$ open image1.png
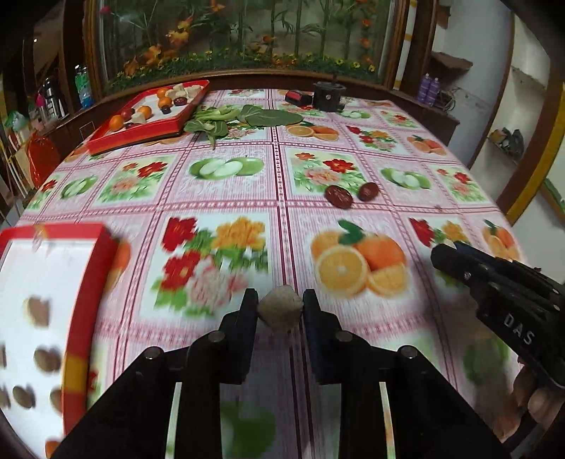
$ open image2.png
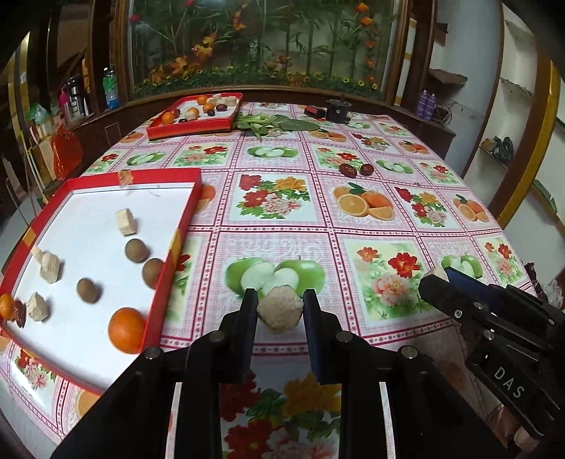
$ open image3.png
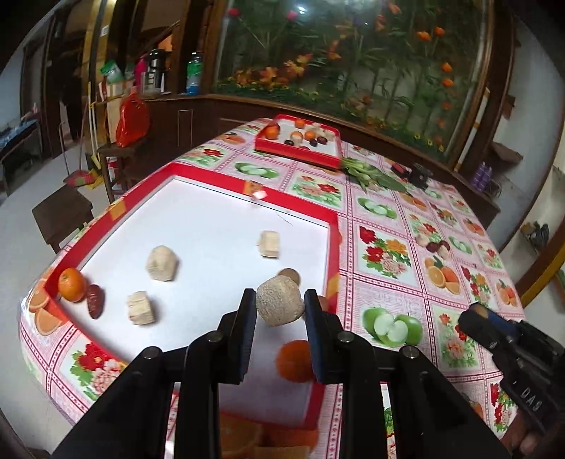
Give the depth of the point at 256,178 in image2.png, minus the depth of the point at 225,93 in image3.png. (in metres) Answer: -0.761
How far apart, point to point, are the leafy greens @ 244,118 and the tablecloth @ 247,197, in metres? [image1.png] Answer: 0.178
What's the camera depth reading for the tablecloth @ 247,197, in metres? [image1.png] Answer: 0.178
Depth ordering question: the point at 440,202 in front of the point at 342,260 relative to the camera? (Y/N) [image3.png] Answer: N.
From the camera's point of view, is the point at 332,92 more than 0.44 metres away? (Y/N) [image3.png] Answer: Y.
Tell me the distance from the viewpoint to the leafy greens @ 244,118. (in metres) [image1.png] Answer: 0.283
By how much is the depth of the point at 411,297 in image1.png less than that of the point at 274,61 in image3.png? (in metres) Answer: 0.743
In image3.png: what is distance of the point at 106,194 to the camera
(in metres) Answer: 1.176
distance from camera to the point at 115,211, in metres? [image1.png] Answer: 0.161
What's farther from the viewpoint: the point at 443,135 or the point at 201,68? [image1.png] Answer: point at 443,135
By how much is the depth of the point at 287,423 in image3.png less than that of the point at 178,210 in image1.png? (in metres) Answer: 0.061
